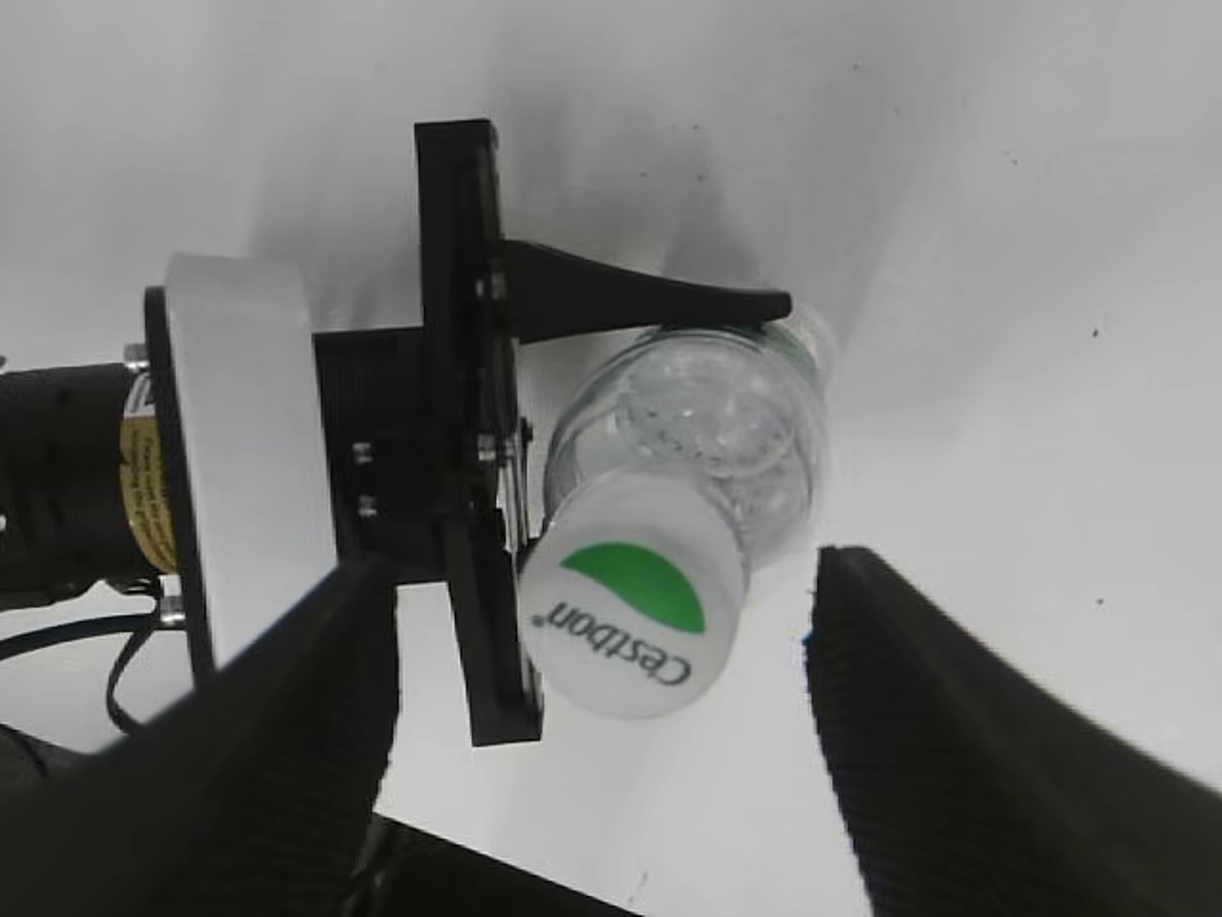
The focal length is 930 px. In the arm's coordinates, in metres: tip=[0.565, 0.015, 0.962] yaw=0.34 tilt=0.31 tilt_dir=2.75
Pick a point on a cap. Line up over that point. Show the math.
Cap: at (631, 623)
Going straight down, the gripper lands at: (620, 594)
Error right in the picture: about 0.002 m
Error up in the picture: about -0.004 m
Picture right, in the arm's axes = (cos(yaw), sin(yaw)) = (cos(0.34), sin(0.34)) = (0.943, 0.333)
Picture up, in the arm's axes = (-sin(yaw), cos(yaw)) = (-0.333, 0.943)
Move = error right * picture right + error up * picture up = 0.002 * (0.943, 0.333) + (-0.004) * (-0.333, 0.943) = (0.003, -0.003) m
Goal = tip + move = (0.565, 0.015) + (0.003, -0.003) = (0.568, 0.012) m
Distance to move = sqrt(0.003^2 + (-0.003)^2) = 0.004 m
Lined up to begin with (within 0.02 m)? 0.004 < 0.02, so yes
